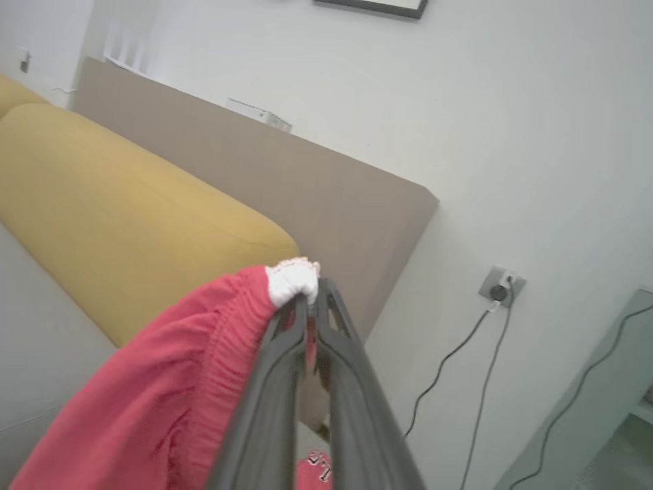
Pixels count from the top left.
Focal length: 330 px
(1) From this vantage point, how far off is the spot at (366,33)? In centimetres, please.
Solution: approx. 108.0 centimetres
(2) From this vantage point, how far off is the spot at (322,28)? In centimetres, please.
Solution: approx. 114.7 centimetres
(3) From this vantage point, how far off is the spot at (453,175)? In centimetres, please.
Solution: approx. 94.7 centimetres
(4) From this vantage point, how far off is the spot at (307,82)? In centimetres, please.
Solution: approx. 116.7 centimetres
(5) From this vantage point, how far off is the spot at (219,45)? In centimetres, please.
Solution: approx. 134.8 centimetres
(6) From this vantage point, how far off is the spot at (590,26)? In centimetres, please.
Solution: approx. 82.0 centimetres
